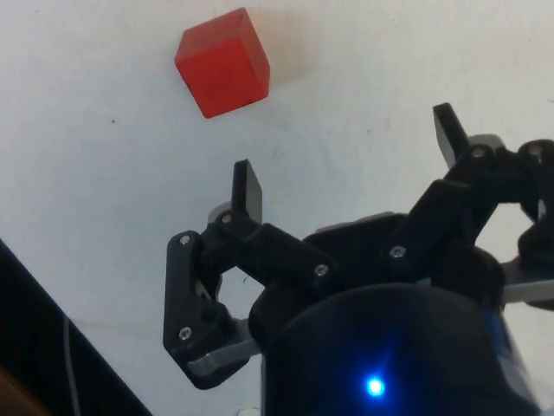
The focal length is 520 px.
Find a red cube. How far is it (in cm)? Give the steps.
Pixel: (222, 62)
Edge pixels: (205, 22), (240, 107)
Size in pixels = √((240 − 205)² + (107 − 22)²) = 92 px
Actual size ≈ 6.7 cm
Depth = focal length × actual size ÷ size in pixels = 520 × 6.7 ÷ 92 = 37.9 cm
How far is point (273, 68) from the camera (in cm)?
40.9
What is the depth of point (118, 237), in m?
0.542
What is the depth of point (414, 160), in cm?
46.4
